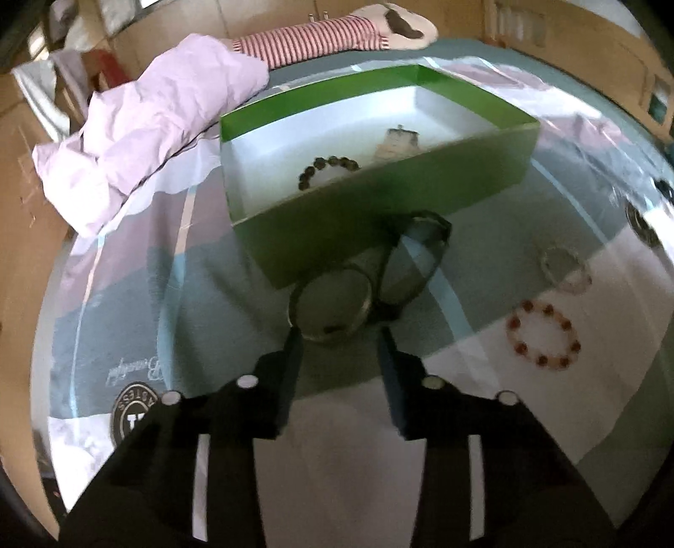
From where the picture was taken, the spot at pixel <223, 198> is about 25.9 centimeters away.
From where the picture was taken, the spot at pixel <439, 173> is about 15.9 centimeters away.
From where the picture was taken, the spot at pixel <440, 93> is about 26.2 centimeters away.
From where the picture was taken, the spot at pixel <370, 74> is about 26.2 centimeters away.
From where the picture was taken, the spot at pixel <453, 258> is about 17.8 centimeters away.
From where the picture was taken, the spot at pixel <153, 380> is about 15.4 centimeters away.
